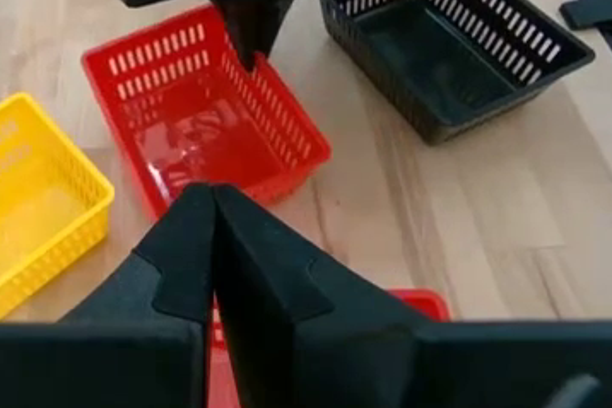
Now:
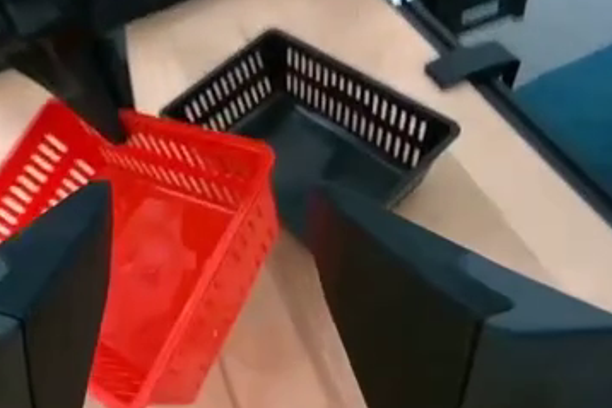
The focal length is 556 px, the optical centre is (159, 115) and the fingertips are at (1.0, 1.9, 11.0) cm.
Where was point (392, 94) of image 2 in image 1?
[537, 14]
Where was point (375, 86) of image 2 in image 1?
[522, 3]
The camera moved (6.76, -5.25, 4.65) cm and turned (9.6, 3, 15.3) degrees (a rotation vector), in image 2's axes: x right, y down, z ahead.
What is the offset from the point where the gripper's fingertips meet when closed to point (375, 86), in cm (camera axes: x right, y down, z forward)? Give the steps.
Same point in image 1: (522, 3)
Lens distortion: small
Without the rotation = (522, 3) rotated by (-9.6, -3, -15.3) degrees = (444, 17)
Parallax in x = 444 − 375 = 69 px
Pixels from centre = 444 − 159 = 285 px
Depth = (focal length × move right − pixels from centre × move ahead) / parallax = (556 × 6.76 − 285 × 4.65) / 69 = (3758.56 − 1325.25) / 69 = 2433.31 / 69 = 35.3 cm
Right of the camera = (x − centre x) × depth / focal length = (375 − 159) × 35.3 / 556 = 13.7 cm
Down from the camera = (y − centre y) × depth / focal length = (86 − 115) × 35.3 / 556 = -1.8 cm
Offset = (right, down, depth) − fingertips = (13.7, -1.8, 35.3) − (1.0, 1.9, 11.0) = (12.7, -3.7, 24.3) cm
Between the fingers? no
